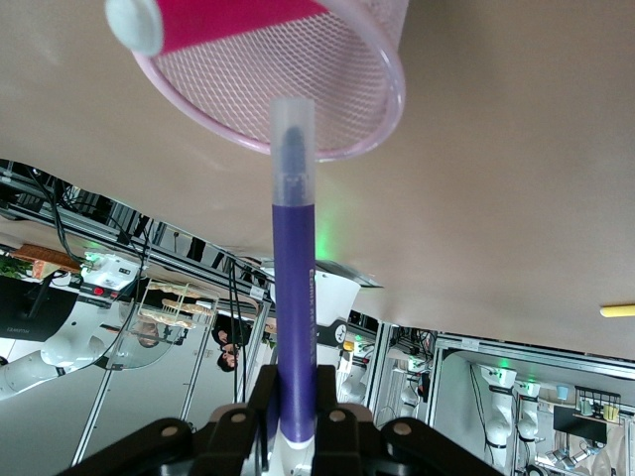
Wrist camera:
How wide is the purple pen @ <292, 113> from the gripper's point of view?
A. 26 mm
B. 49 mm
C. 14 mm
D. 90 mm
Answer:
C
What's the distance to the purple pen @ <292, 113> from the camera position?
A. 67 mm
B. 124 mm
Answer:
B
